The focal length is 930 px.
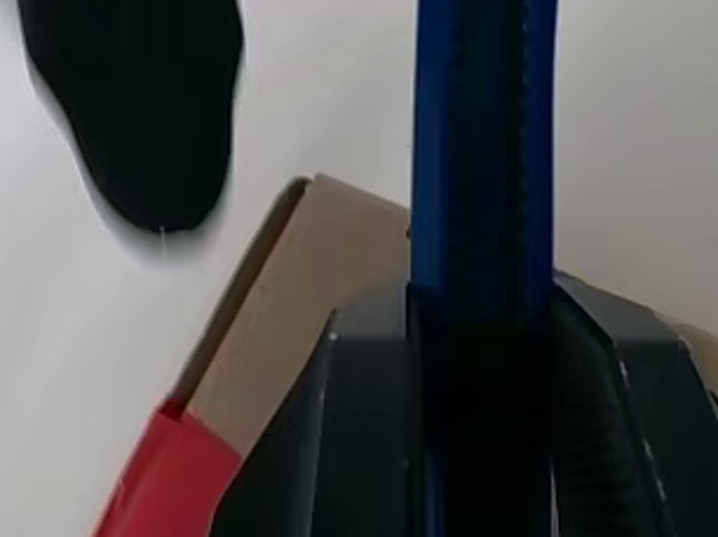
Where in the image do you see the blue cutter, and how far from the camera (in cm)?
[482,38], 9.4 cm

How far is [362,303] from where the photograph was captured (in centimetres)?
8.7

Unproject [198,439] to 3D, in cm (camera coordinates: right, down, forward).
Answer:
(-2.8, 2.9, 16.2)

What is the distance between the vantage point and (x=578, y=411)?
7.6 cm

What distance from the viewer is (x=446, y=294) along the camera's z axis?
0.088m

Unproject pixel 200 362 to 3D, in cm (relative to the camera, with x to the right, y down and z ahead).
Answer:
(-2.8, 1.6, 16.3)

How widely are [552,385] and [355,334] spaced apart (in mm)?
20

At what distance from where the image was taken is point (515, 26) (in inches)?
3.71

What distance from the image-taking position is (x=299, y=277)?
0.162 metres

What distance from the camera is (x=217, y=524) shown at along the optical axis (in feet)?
0.214

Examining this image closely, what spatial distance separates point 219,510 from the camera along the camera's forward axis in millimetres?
66

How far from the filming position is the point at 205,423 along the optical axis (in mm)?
162
